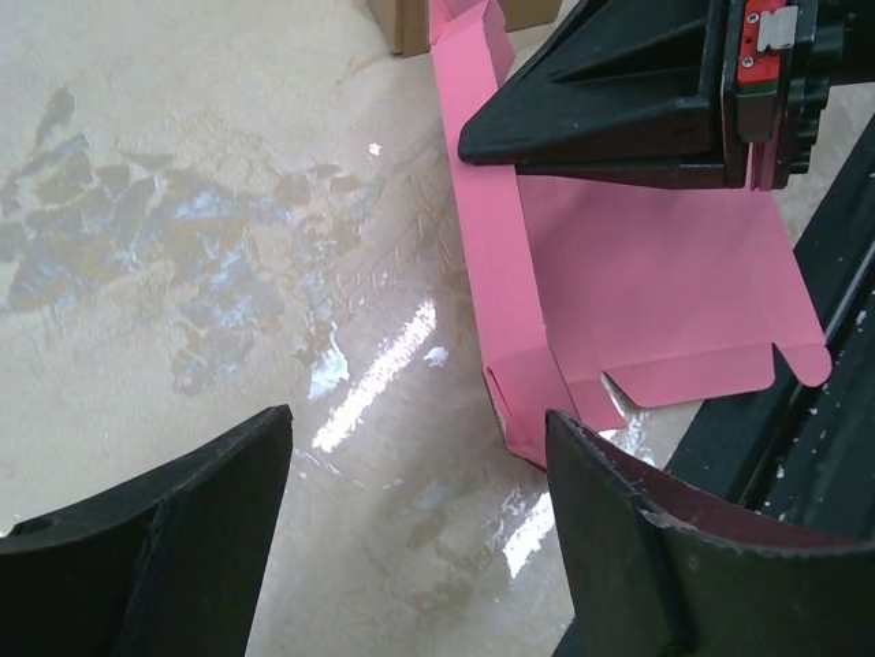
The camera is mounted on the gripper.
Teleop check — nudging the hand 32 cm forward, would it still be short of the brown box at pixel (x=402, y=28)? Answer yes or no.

no

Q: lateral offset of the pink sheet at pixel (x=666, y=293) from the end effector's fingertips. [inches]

Close to 4.5 in to the right.

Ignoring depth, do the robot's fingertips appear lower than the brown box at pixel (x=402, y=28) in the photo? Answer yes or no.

Yes.

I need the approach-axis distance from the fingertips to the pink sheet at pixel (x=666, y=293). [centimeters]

10.1 cm more.

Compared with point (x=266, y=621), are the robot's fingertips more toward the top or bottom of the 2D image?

The robot's fingertips are closer to the top edge than point (x=266, y=621).

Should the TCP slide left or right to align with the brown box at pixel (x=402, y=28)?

I'm going with left.

